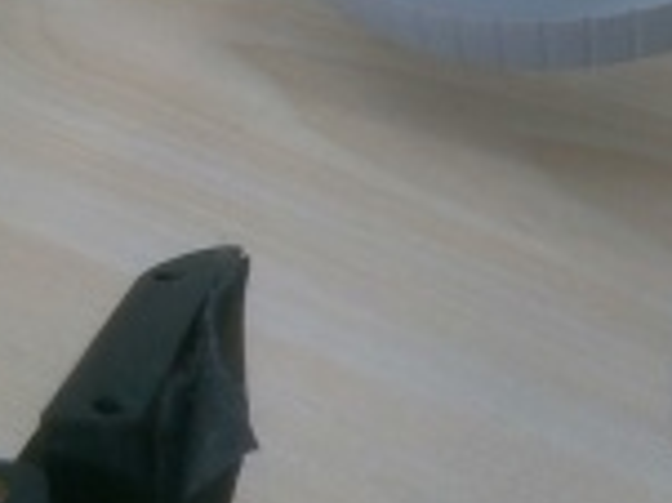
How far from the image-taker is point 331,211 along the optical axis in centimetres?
22.1

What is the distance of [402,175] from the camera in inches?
8.71

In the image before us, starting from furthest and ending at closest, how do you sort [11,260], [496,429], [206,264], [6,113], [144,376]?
[6,113]
[11,260]
[496,429]
[206,264]
[144,376]

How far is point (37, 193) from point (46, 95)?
33 millimetres

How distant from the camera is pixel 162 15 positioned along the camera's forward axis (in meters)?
0.270

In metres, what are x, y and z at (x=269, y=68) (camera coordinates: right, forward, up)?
(-0.017, 0.249, 0.047)

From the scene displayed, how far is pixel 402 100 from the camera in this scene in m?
0.233

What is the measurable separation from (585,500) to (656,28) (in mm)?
109

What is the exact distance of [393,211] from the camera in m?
0.217

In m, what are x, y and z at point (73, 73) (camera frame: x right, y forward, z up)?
(-0.071, 0.266, 0.048)

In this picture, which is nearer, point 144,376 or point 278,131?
point 144,376

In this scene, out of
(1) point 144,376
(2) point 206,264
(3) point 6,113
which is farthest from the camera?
(3) point 6,113

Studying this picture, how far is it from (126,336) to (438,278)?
127mm

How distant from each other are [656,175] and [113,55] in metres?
0.147

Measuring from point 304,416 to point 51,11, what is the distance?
6.04 inches

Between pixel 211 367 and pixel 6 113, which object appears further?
pixel 6 113

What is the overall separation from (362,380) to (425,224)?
3.9cm

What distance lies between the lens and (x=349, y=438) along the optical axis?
0.191 metres

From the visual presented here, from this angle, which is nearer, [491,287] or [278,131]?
[491,287]

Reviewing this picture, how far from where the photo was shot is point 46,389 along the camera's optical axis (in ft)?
0.701

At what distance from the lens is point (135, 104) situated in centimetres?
25.3

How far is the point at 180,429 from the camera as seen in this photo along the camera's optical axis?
0.079 meters

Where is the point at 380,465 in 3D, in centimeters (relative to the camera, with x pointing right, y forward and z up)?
(0.9, 18.6, -4.1)
